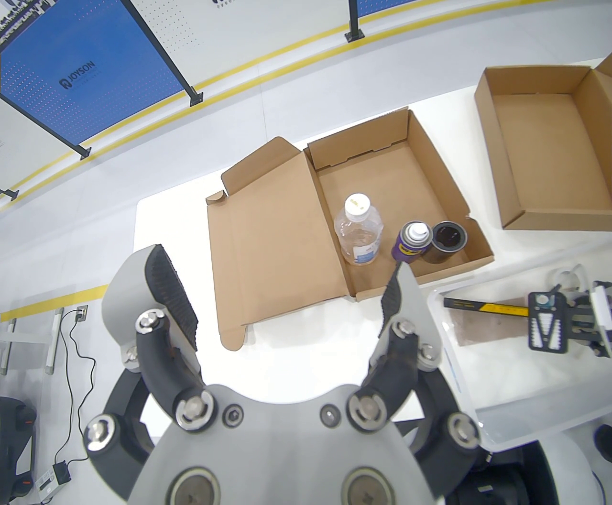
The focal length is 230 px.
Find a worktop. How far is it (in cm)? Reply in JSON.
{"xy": [181, 230], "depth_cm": 57.8}
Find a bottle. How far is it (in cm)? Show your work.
Position in the image: (359, 230)
Edges: (337, 236), (382, 222)
Size in the image = √((382 - 337)² + (236 - 222)²) = 47 px
Physical size ≈ 6.3 cm
Depth = focal length · physical size / size in the image = 230 · 6.3 / 47 = 30.8 cm
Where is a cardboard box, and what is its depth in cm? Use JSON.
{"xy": [382, 157], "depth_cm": 48.4}
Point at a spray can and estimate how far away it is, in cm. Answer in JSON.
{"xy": [412, 241], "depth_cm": 32.4}
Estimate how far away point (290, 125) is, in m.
1.652
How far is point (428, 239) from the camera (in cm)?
32.2
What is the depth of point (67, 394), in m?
1.456
